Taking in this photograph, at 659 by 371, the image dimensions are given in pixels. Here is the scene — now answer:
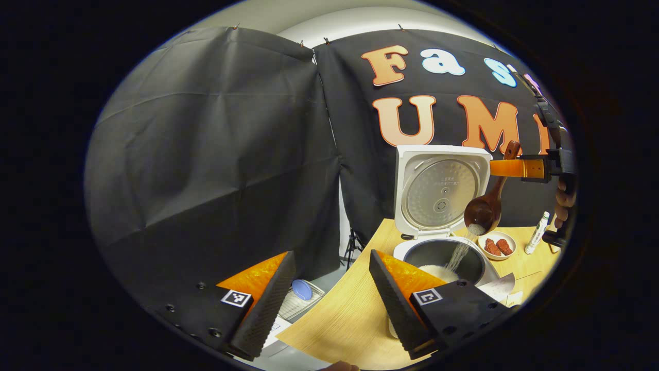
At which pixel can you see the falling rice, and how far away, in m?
(460, 254), 0.291 m

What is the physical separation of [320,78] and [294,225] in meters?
1.040

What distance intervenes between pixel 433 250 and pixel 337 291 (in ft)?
0.947

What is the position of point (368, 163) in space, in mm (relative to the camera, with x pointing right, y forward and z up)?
(228, 952, 162)

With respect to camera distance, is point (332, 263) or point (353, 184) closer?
point (353, 184)

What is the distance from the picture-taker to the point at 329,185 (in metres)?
0.953

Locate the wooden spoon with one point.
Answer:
(486, 206)

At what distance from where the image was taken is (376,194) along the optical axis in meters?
0.996

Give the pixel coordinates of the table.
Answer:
[350, 315]

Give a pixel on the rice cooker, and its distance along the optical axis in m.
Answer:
(443,193), 0.306 m

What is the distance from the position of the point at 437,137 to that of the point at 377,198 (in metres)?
0.547

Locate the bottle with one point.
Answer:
(537,234)

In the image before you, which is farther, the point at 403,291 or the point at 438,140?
the point at 438,140

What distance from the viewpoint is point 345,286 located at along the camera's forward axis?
394 mm

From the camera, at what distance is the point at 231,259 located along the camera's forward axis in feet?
1.586

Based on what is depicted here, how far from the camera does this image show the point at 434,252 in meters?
0.344

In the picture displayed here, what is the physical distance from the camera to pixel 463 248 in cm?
28.4

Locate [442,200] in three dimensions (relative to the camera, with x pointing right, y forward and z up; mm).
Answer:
(258, 314, -34)

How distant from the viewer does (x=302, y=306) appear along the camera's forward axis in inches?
32.60

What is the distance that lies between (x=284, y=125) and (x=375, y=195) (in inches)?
27.22

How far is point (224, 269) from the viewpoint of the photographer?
1.494 feet

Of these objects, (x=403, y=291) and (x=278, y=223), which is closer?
(x=403, y=291)
